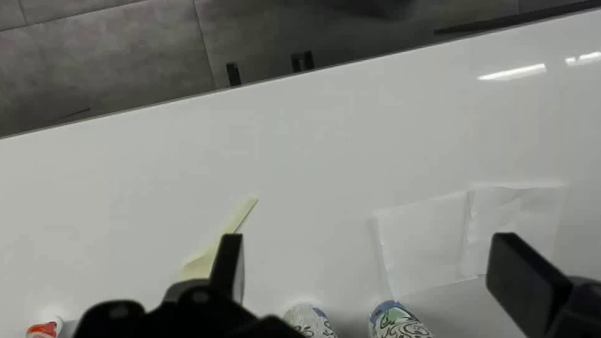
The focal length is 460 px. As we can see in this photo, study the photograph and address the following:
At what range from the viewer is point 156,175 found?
1.716 ft

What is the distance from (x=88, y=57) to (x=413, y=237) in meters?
1.118

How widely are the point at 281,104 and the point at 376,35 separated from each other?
94.8 cm

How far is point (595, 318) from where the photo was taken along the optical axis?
9.9 cm

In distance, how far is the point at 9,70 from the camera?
50.69 inches

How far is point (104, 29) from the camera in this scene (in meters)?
1.291

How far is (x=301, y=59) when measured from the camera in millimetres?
1370

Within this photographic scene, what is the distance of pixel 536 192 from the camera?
0.579 meters

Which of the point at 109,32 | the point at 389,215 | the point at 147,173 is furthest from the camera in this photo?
the point at 109,32

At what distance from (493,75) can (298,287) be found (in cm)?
34.1

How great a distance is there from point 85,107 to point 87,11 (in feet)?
0.876

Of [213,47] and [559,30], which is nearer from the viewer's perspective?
[559,30]

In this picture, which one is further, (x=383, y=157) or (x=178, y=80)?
(x=178, y=80)

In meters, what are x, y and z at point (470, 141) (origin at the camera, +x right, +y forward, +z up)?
(0.200, 0.554, 0.032)

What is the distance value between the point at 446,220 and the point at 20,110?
1.264 metres

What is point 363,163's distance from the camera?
0.546 meters

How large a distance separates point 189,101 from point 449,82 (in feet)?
0.966

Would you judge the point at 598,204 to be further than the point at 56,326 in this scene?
Yes

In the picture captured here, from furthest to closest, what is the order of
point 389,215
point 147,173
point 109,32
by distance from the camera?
point 109,32, point 389,215, point 147,173

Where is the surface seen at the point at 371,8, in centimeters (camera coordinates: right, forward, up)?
(20.2, 135.8, 46.2)

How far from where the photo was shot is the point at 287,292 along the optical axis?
22.69 inches

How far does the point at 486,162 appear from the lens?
562mm

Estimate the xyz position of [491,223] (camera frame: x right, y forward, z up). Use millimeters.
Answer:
(239, 583, -69)
